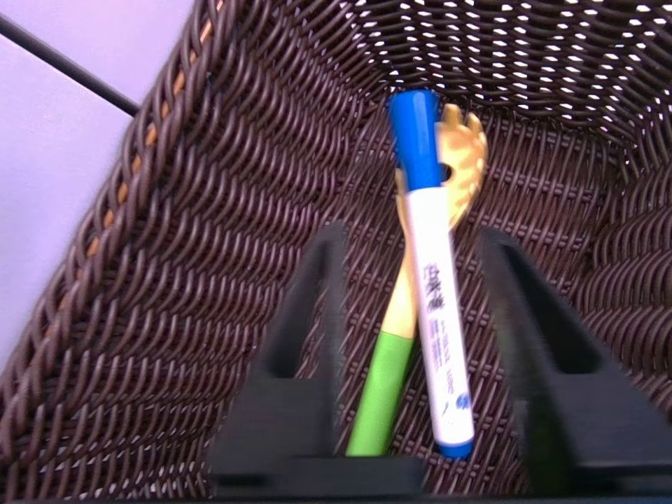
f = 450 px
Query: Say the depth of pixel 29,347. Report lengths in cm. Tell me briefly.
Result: The distance from the camera to pixel 29,347 is 15.3 centimetres.
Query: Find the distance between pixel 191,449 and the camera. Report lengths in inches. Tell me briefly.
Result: Pixel 191,449 sits 8.6 inches from the camera.
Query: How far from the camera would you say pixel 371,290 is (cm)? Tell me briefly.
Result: From the lens, pixel 371,290 is about 21.7 centimetres away.
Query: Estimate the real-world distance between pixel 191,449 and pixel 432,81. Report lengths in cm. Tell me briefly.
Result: A straight line from pixel 191,449 to pixel 432,81 would be 21.1 centimetres long.
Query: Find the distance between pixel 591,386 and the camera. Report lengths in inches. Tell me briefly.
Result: The depth of pixel 591,386 is 2.9 inches.
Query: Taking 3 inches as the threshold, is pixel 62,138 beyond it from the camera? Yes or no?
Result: yes
